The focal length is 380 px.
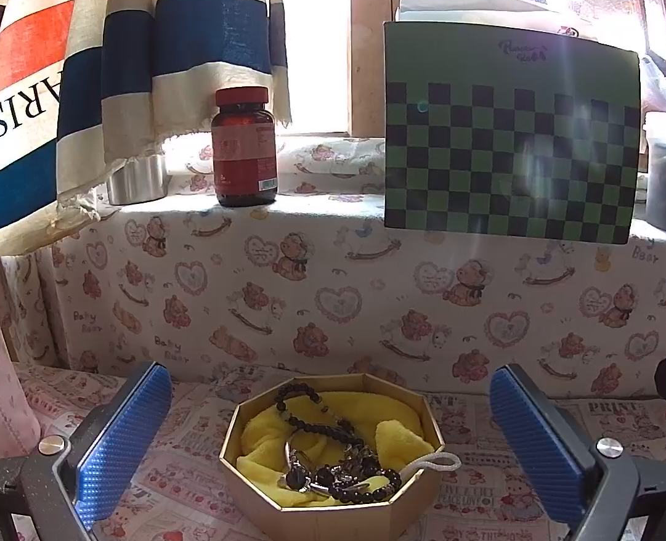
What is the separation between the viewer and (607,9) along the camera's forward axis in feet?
2.927

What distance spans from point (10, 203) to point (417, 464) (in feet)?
1.472

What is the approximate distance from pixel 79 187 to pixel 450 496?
336 mm

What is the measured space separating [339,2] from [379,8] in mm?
72

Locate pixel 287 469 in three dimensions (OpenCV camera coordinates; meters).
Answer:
(-0.026, 0.117, 0.198)

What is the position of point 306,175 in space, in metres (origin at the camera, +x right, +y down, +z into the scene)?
(-0.027, -0.095, 0.371)

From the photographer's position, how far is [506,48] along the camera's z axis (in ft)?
0.589

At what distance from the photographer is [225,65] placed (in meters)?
0.274

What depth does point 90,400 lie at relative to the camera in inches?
11.15

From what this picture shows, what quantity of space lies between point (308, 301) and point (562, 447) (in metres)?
0.245

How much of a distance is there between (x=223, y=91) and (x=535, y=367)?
1.136ft

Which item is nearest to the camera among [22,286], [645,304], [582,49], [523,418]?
[523,418]

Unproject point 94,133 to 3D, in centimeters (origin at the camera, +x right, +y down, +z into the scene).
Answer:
(-18.1, -10.3, 23.2)

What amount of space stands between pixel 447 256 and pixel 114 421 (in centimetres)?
23.2

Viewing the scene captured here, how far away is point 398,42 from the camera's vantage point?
0.638 ft

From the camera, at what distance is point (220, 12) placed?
0.233 metres

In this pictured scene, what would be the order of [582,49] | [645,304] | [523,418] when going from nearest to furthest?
[523,418] < [582,49] < [645,304]

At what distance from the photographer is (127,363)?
380 mm

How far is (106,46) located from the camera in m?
0.203

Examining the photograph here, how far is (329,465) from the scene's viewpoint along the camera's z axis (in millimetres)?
213

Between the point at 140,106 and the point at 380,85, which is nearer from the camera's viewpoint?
the point at 140,106

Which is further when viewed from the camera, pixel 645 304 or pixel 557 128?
pixel 645 304

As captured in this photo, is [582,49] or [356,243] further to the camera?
[356,243]
